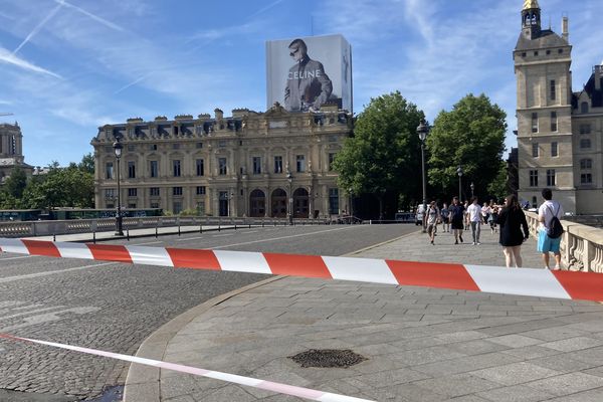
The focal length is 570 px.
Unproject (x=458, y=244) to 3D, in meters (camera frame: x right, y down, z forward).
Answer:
(6.08, 1.69, 22.06)

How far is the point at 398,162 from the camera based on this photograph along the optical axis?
70.8 meters

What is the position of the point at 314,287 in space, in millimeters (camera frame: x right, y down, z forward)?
(236, 1631, 10703)

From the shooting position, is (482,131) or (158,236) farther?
(482,131)

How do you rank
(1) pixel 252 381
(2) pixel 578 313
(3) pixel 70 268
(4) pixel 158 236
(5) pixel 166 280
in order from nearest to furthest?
1. (1) pixel 252 381
2. (2) pixel 578 313
3. (5) pixel 166 280
4. (3) pixel 70 268
5. (4) pixel 158 236

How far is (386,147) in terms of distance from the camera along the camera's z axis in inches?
2842

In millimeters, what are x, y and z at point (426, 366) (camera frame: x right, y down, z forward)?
(1171, 1547, 5340)

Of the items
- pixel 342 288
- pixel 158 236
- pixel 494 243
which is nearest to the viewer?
pixel 342 288

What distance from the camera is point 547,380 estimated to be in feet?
16.0

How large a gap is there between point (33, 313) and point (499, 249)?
14934 millimetres

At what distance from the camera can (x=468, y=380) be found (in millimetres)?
4918

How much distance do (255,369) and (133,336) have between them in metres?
2.42

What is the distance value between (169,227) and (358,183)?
2891 cm

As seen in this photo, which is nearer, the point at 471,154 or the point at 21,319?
the point at 21,319

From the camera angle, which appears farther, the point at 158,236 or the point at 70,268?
the point at 158,236

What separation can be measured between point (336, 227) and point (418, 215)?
8955 millimetres

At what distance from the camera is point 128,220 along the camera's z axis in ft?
154

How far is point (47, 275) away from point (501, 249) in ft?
45.0

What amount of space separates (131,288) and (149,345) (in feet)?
17.0

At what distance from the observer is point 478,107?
249 ft

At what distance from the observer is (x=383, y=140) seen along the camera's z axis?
72500 mm

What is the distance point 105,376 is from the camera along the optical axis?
545 centimetres

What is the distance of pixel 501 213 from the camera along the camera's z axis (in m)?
11.5
